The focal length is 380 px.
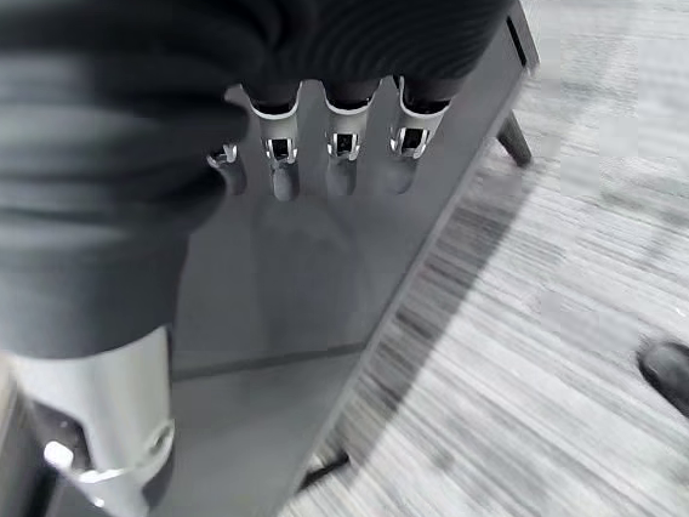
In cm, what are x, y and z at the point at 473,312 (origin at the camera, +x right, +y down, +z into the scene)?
(22.3, 9.4, 67.9)

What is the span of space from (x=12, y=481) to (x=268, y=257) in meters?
0.236

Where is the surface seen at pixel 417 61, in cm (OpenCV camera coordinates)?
(1.6, -4.4, 9.0)

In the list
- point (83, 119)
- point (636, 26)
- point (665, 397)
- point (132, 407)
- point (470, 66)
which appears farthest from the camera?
point (636, 26)

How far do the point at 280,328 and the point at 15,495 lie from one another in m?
0.230

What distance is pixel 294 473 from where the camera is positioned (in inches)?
21.95

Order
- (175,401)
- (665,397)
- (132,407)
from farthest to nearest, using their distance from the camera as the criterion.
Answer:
(665,397)
(175,401)
(132,407)

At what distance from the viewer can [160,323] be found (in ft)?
0.241

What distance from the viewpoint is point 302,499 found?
84.2 centimetres

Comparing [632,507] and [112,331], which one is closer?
[112,331]

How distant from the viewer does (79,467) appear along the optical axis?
70 mm

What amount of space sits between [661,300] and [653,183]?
161 mm

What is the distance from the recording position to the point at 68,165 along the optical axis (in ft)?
0.168

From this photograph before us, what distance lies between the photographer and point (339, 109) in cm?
13.4

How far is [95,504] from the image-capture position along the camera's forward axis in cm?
29.7

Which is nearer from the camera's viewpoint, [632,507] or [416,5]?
[416,5]

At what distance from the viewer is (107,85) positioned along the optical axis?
0.163ft

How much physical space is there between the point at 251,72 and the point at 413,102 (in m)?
0.066

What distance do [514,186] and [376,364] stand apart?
414 millimetres

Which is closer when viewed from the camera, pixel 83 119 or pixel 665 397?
pixel 83 119

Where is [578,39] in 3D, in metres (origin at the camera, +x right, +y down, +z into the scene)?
(0.368, -0.347, 0.651)

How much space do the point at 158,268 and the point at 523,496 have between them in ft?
2.327

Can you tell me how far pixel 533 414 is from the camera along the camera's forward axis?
0.605 m
